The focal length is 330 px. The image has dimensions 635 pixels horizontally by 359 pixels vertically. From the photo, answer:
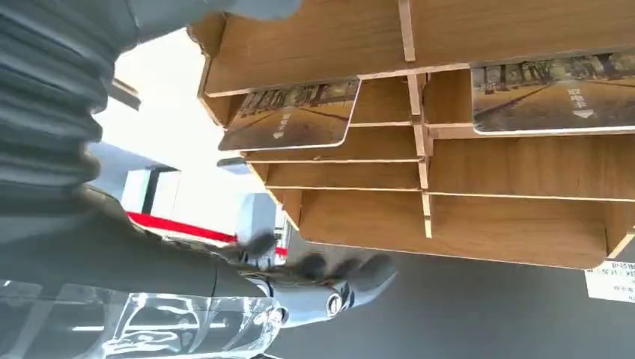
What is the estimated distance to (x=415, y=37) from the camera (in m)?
0.116

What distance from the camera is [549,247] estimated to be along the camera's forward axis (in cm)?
17.9

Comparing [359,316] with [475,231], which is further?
[359,316]

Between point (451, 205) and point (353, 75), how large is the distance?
0.123 metres

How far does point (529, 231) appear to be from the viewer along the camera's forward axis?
7.30 inches

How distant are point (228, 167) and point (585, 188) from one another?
482 mm

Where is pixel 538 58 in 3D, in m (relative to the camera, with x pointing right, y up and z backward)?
(0.068, 0.038, -0.100)

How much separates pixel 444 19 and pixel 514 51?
0.089 ft

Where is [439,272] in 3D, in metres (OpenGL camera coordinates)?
(0.099, -0.074, -0.264)

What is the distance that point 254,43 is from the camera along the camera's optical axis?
0.149 meters

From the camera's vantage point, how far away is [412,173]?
0.174 m

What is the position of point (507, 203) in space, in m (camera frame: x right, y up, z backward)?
(0.114, -0.013, -0.195)

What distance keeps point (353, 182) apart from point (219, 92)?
0.085m

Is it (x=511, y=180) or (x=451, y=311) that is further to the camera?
(x=451, y=311)

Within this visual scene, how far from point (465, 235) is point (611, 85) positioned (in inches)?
4.94

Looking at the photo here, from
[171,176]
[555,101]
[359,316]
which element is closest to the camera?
[555,101]

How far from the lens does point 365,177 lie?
0.598ft

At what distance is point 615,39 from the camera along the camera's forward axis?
0.091 meters

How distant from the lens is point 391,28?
0.122 meters

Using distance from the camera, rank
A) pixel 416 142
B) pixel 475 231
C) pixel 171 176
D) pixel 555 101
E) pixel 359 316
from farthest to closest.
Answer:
1. pixel 171 176
2. pixel 359 316
3. pixel 475 231
4. pixel 416 142
5. pixel 555 101

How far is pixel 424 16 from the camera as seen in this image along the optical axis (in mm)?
117

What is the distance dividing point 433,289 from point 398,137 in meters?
0.159

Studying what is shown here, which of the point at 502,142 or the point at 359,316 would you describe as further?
the point at 359,316
